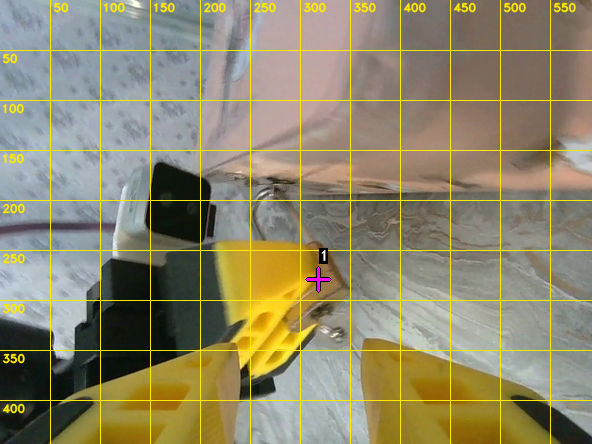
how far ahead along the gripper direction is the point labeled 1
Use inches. approximately 2.0 in
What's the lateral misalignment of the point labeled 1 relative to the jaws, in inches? right: 0.3 in
